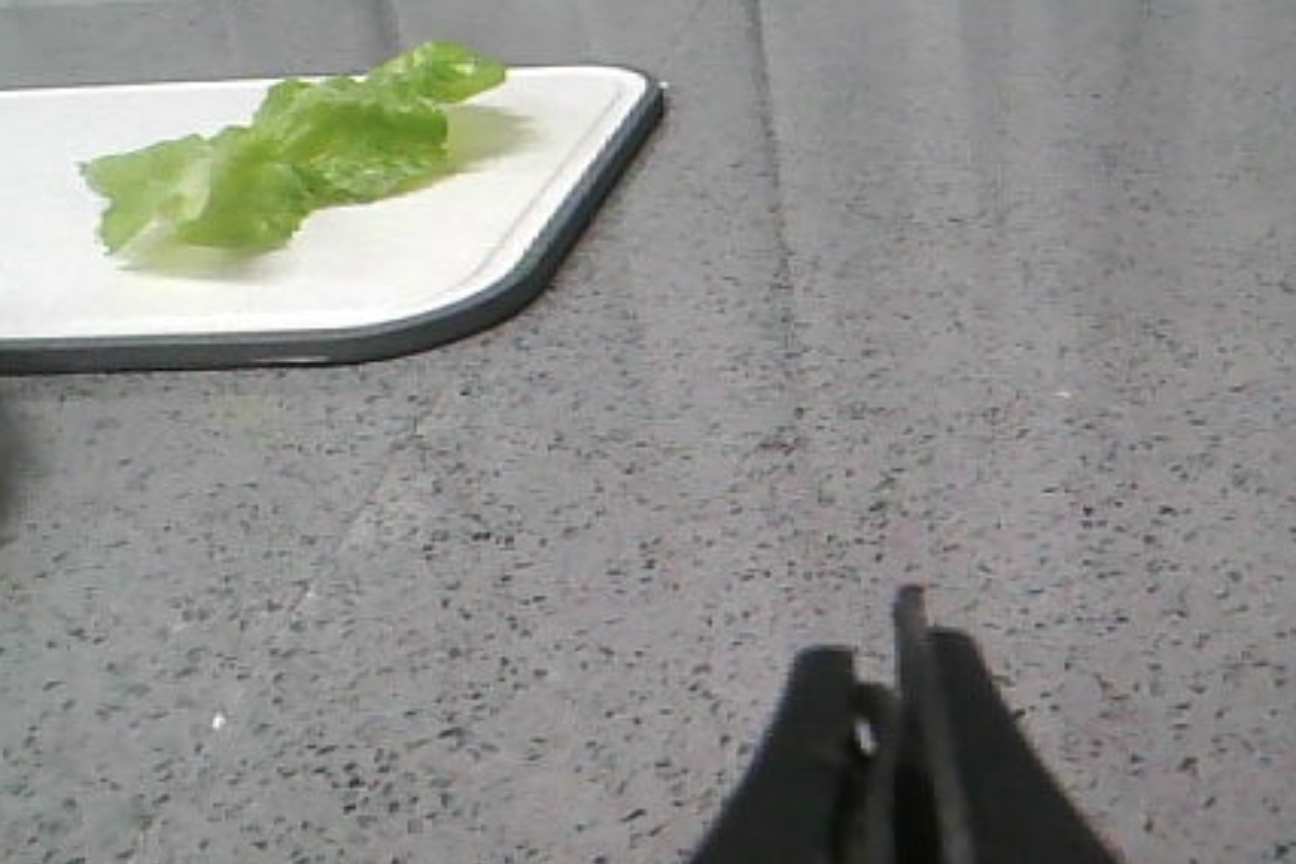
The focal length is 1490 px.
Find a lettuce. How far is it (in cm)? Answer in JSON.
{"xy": [360, 138], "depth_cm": 47.9}
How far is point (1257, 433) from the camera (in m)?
0.317
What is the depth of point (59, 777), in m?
0.246
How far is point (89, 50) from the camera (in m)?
0.698
